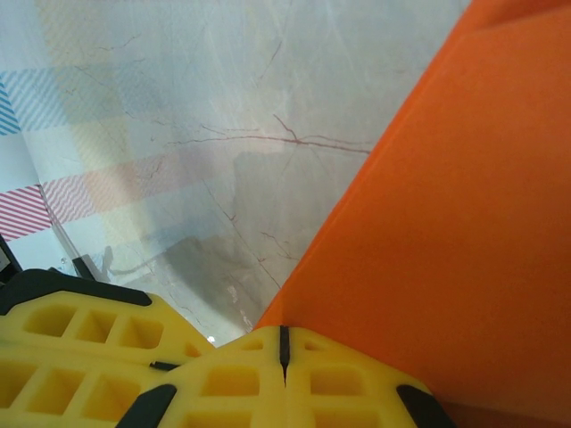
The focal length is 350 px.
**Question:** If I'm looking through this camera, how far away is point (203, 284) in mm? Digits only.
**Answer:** 136

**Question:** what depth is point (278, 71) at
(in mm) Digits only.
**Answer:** 66

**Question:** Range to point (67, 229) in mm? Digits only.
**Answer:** 441

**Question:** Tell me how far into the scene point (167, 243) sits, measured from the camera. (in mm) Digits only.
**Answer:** 154

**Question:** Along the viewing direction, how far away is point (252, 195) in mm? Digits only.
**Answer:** 88

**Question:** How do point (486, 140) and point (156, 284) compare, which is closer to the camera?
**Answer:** point (486, 140)

